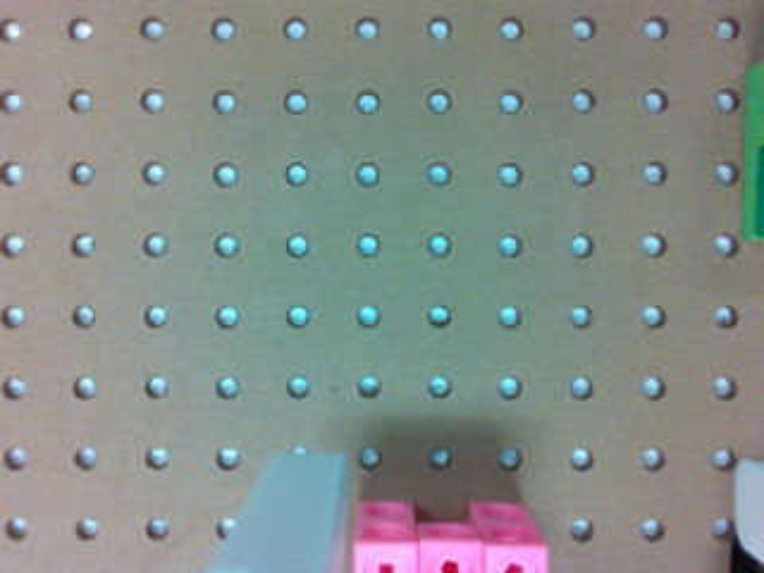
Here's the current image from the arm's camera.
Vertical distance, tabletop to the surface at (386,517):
0.017 metres
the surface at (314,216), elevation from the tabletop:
0.000 metres
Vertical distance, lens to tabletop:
0.260 metres
